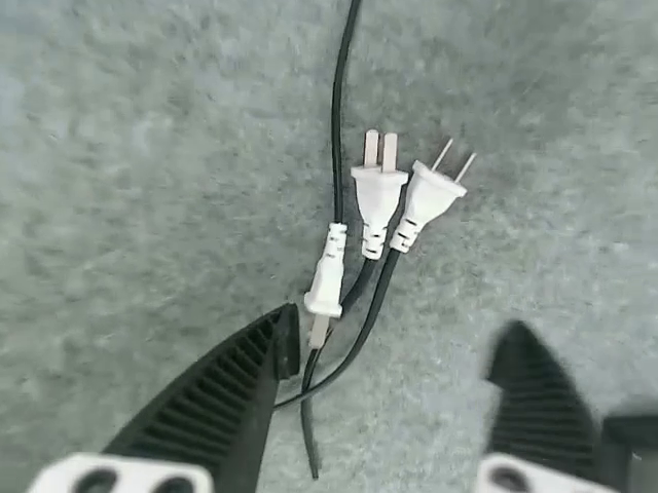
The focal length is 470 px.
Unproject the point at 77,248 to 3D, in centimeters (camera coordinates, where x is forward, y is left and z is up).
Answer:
(18.3, 9.6, -0.1)

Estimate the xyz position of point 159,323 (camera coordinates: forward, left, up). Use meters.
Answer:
(0.199, 0.070, -0.033)

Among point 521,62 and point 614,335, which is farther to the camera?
point 614,335

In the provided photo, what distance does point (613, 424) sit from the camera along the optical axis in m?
0.254

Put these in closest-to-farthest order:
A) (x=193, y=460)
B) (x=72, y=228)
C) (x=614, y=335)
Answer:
(x=193, y=460), (x=72, y=228), (x=614, y=335)

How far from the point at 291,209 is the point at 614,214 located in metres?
0.153

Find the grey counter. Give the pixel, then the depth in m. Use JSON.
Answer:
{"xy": [122, 155], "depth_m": 0.177}

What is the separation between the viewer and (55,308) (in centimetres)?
18.8

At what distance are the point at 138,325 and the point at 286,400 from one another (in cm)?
7.7

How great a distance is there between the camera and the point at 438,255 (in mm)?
215

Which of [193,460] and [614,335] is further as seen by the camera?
[614,335]

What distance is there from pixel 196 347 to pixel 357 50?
0.461 feet

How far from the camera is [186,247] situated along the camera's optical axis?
191 mm

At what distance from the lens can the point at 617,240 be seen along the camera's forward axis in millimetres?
226

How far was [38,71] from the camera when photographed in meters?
0.164

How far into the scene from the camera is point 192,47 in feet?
0.561

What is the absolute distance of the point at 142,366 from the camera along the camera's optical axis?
0.203m
